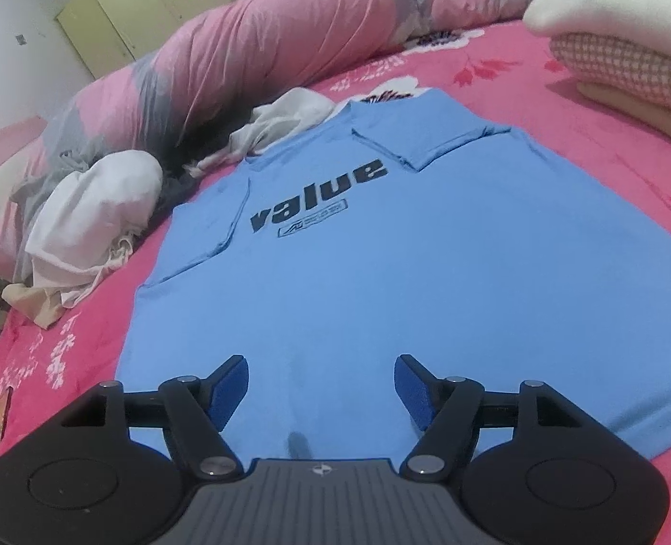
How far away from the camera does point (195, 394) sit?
0.096m

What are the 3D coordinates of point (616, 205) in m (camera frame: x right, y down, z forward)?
(0.210, -0.051, 0.203)

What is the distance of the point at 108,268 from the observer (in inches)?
20.92

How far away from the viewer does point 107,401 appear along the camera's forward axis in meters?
0.068

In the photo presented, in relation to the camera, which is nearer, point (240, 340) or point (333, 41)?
point (240, 340)

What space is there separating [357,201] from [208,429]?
0.302 metres

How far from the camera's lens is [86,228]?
0.500 meters

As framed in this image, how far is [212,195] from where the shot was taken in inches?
21.09

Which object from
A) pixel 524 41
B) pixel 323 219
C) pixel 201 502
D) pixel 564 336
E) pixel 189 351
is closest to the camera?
pixel 201 502

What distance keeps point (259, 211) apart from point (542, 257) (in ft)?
1.095

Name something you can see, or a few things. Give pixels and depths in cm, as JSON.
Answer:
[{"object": "sky-blue cotton t-shirt", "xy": [421, 284], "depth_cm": 24.0}, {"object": "rolled pink-grey duvet", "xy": [277, 46], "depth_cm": 64.3}, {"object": "wardrobe", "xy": [134, 12], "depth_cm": 148.1}]

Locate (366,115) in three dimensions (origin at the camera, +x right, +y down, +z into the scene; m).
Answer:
(0.047, -0.234, 0.497)

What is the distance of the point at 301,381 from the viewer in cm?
22.1

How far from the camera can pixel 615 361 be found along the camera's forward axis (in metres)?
0.139

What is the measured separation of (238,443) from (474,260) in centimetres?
19.8

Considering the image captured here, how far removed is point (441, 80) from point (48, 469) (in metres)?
0.658

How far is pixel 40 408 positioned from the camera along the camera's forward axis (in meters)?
0.328

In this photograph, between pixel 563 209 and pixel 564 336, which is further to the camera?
pixel 563 209
